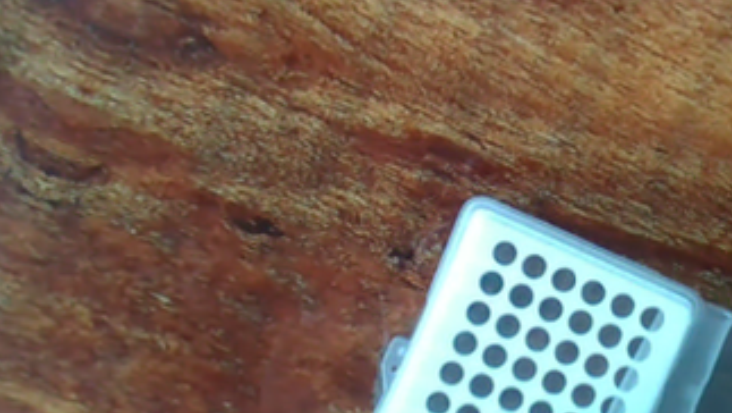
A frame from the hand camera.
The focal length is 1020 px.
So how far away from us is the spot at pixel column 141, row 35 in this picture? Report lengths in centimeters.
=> ~39.5 cm
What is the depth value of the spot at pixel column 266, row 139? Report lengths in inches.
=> ~15.4 in
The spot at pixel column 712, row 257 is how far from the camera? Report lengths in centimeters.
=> ~37.6 cm
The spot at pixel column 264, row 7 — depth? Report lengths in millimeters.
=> ~390 mm
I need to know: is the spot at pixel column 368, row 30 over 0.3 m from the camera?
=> yes
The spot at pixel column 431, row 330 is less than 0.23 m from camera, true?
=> no
